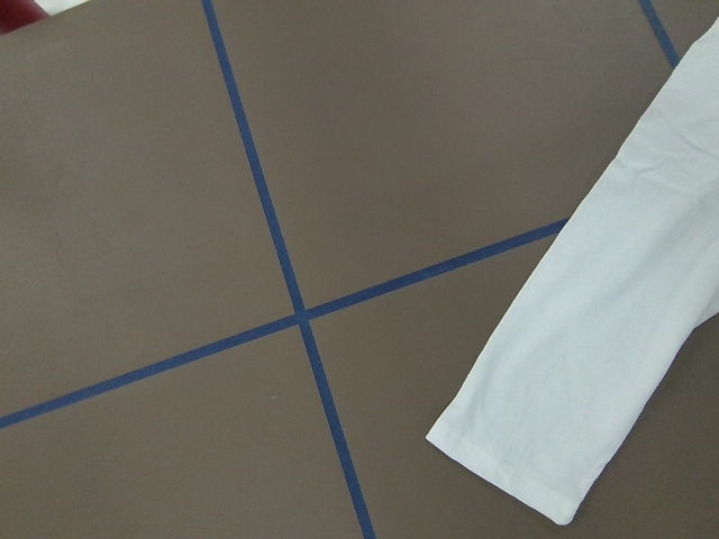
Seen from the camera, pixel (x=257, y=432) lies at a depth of 18.3 inches.
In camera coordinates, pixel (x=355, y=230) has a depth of 19.2 inches.
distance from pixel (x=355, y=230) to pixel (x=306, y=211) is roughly 2.0 inches
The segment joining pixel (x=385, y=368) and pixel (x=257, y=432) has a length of 5.0 inches.
